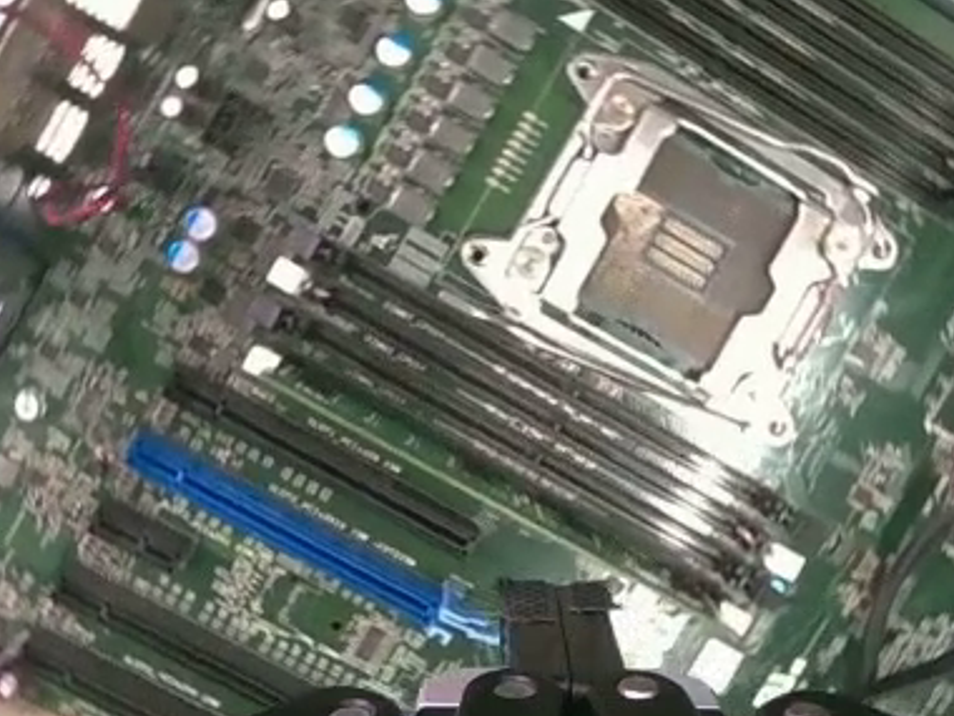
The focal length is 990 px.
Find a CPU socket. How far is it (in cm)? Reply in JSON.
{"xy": [684, 254], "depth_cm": 26.2}
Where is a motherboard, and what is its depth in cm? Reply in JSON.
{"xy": [573, 229], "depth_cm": 25.5}
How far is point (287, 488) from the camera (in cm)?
26.3
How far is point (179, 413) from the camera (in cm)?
26.0
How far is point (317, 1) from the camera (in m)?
0.253
